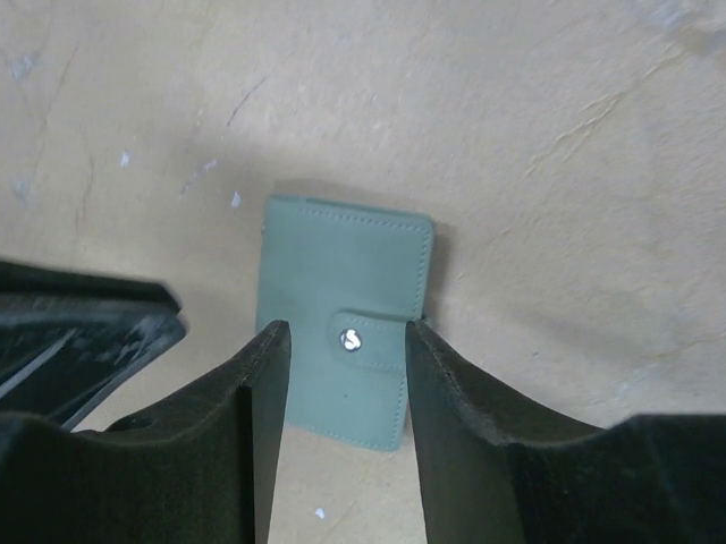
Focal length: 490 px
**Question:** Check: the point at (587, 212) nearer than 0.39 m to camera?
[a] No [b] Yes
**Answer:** b

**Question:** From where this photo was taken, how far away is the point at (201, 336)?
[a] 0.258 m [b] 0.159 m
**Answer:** a

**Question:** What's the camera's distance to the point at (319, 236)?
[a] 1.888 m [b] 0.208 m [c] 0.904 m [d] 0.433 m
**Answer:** b

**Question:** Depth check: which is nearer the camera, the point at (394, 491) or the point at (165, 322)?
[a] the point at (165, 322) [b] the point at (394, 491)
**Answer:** a

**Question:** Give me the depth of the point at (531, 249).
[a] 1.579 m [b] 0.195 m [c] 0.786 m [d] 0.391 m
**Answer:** b

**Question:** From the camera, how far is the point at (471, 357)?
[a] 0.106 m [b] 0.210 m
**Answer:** b

